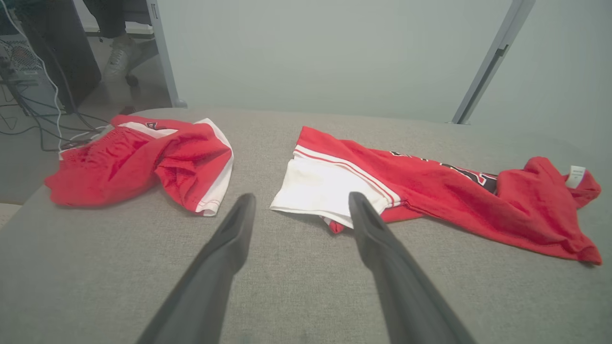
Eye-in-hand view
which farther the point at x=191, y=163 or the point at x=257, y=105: the point at x=257, y=105
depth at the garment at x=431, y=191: 293 mm
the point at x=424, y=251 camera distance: 257 mm
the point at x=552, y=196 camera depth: 291 mm
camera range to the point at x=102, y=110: 1235 mm
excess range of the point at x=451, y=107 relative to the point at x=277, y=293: 605 mm
